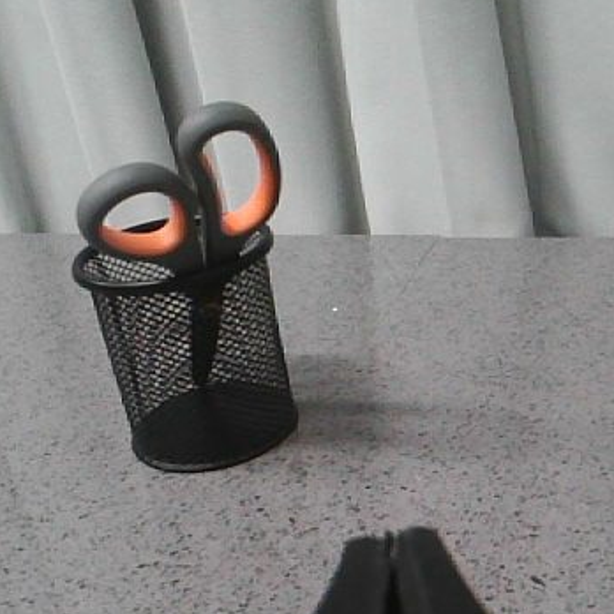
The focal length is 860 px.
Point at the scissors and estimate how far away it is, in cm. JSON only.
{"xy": [196, 239], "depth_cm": 34.4}
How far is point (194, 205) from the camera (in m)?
0.332
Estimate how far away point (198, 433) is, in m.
0.397
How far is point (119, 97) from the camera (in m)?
0.691
